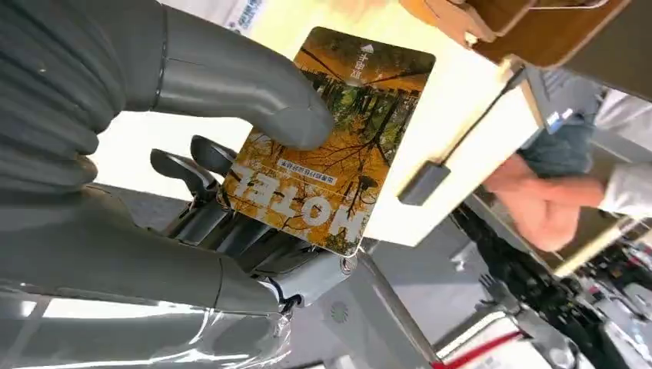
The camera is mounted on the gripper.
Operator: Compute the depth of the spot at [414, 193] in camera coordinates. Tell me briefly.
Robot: Estimated at 0.50 metres.
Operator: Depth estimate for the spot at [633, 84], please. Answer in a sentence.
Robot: The camera is 0.26 metres from the spot at [633, 84].
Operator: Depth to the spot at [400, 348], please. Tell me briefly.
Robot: Depth: 1.28 metres.
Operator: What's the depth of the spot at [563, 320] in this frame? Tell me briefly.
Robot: Somewhere near 1.58 metres.
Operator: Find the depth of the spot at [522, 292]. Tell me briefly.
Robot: Looks like 1.76 metres.
